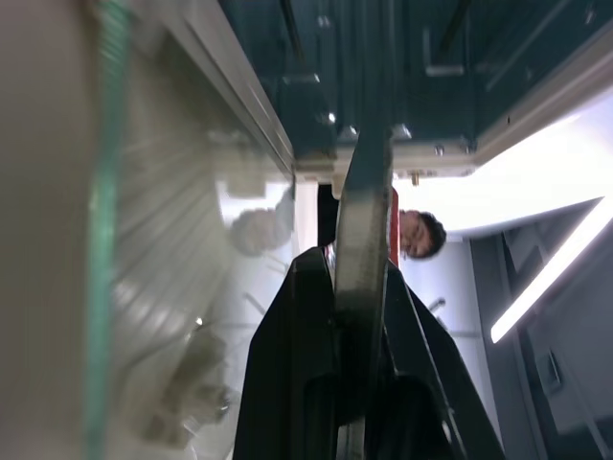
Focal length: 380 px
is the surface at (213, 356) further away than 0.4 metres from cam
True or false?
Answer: false
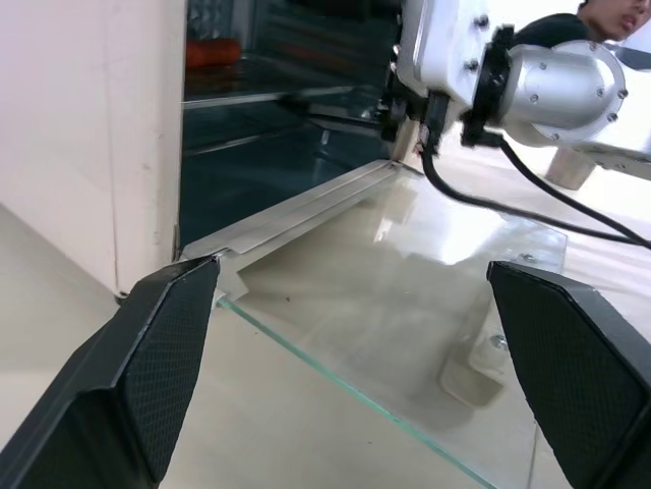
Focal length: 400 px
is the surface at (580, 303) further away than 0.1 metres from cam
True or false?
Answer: false
